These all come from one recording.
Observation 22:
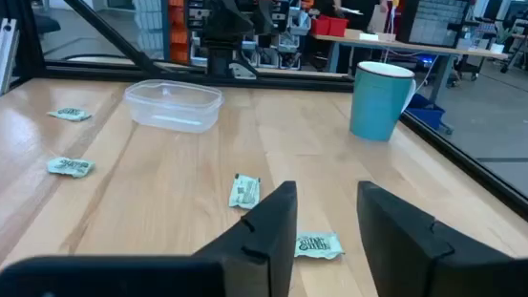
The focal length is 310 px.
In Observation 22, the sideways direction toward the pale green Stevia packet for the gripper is left.
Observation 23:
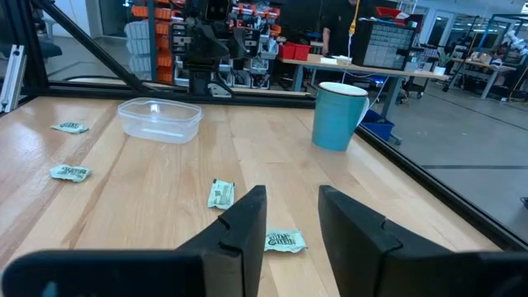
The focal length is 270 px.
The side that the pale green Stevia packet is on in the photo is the left.
